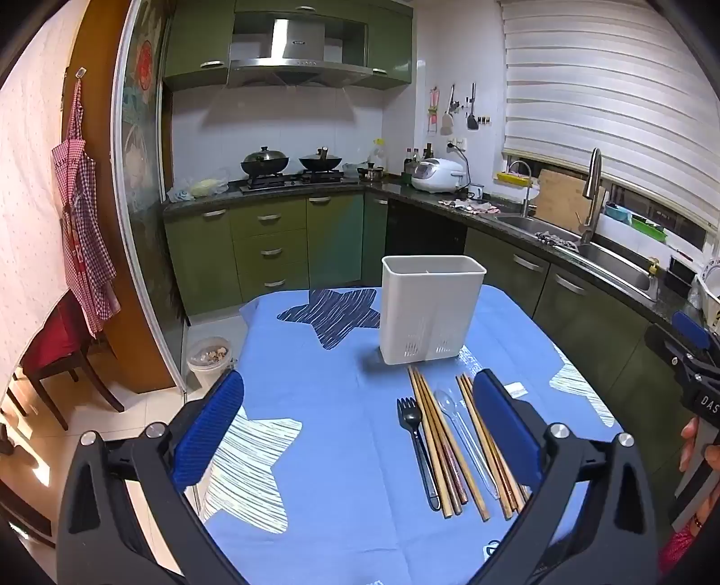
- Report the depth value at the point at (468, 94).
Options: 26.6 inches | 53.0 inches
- 53.0 inches
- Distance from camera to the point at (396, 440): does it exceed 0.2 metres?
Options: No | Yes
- Yes
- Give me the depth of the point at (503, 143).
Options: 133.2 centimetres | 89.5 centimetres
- 133.2 centimetres
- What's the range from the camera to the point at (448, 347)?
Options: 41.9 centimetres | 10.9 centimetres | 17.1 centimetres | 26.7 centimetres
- 41.9 centimetres
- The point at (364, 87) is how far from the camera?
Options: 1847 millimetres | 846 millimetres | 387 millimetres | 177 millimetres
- 1847 millimetres
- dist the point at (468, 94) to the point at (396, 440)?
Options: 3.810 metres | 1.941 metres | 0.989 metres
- 1.941 metres
